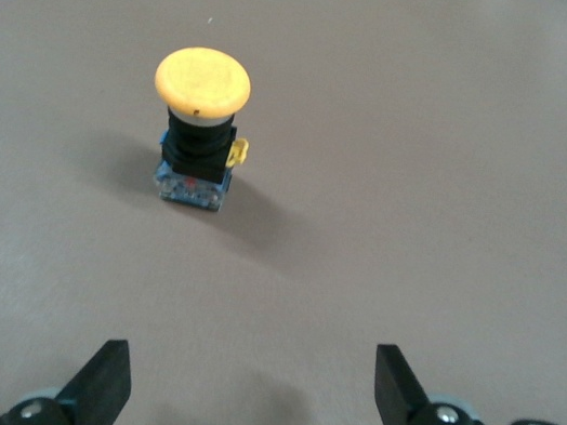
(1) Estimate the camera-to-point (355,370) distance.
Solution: 19.3 centimeters
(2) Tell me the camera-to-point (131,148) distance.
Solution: 23.3 centimeters
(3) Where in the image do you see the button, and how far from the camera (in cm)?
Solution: (200,130), 16.9 centimeters
